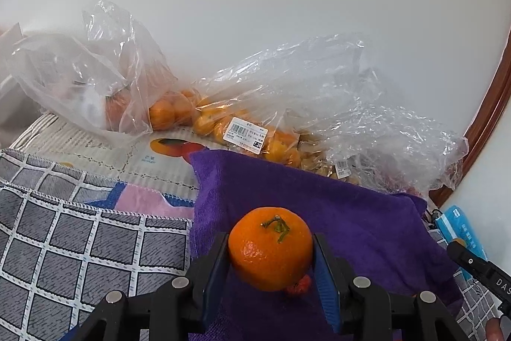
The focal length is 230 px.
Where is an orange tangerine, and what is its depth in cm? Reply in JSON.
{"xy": [270, 251], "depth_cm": 9.6}
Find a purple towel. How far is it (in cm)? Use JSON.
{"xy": [367, 231], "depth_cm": 28.6}
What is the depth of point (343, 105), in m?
0.349
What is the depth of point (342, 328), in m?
0.062
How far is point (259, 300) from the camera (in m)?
0.159
